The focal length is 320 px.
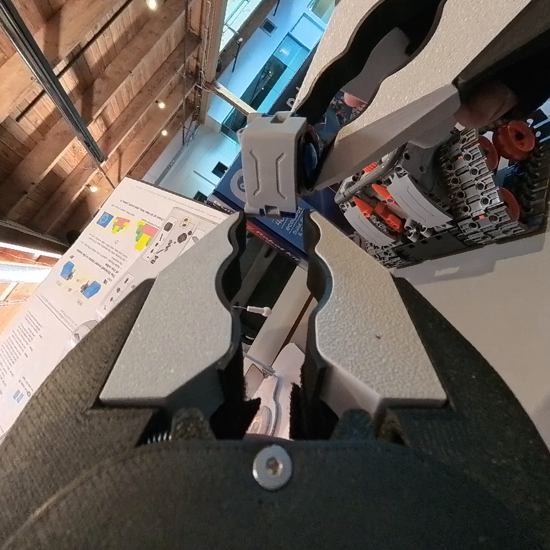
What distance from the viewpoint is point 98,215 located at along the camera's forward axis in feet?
1.708

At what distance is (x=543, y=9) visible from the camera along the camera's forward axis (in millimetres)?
88

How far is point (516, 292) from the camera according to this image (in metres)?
0.222

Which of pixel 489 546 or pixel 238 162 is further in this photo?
pixel 238 162

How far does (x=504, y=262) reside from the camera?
244mm

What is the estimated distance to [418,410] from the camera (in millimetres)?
64

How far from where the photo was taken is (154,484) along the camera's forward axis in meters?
0.050

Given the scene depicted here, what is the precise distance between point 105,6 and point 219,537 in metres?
4.505

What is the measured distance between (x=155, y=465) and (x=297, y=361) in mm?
407

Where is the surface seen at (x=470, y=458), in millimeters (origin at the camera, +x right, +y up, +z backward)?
(33, -30, -57)

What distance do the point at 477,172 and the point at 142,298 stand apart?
0.246 metres

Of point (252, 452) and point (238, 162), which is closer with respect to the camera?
point (252, 452)

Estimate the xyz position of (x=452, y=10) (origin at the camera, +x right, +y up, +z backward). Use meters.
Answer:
(0.062, 0.094, -0.103)

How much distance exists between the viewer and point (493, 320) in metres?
0.227

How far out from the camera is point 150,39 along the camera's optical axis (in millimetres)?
4302

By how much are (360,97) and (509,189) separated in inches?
7.58

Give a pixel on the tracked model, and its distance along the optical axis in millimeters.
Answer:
[450, 192], 251 millimeters
